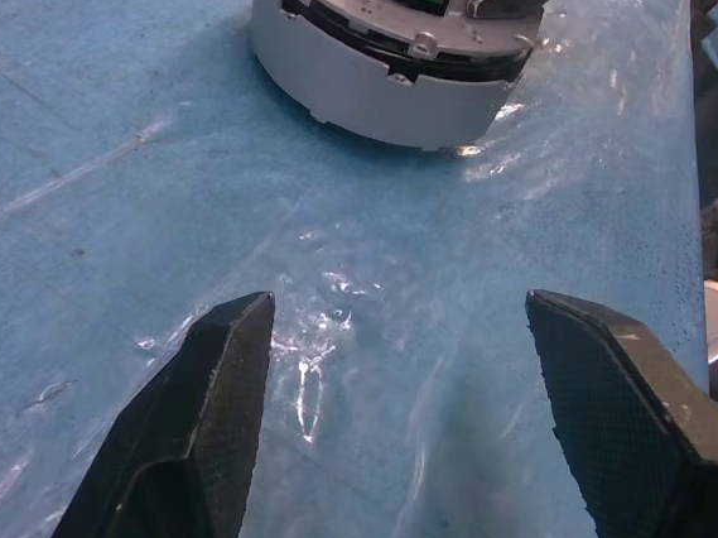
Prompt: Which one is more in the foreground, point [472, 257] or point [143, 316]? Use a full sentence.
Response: In the depth comparison of point [472, 257] and point [143, 316], the closer one is point [143, 316].

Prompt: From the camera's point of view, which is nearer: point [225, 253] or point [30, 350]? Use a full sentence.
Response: Of point [225, 253] and point [30, 350], the lower depth value goes to point [30, 350].

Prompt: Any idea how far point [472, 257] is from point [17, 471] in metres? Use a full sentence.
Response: The vector from point [472, 257] to point [17, 471] has a length of 0.123 m.

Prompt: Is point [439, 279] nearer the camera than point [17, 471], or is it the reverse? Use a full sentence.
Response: Of point [439, 279] and point [17, 471], the one in front from the camera's view is point [17, 471].

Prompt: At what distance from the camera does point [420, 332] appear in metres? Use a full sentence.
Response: Measured from the camera, point [420, 332] is 0.131 m away.

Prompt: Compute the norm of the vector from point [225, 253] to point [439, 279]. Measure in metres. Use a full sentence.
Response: In the real scene, point [225, 253] and point [439, 279] are separated by 0.060 m, point to point.

